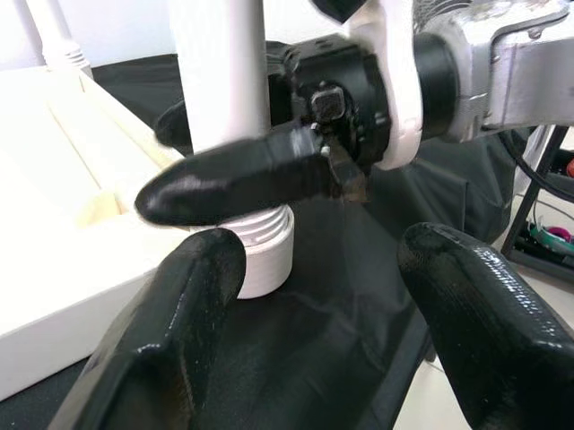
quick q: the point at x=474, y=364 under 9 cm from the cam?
Yes.
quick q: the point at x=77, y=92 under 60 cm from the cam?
Yes.
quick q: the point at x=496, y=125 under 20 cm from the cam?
Yes.
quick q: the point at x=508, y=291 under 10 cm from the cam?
Yes.
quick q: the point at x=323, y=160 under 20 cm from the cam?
Yes.
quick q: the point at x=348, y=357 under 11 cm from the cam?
No.
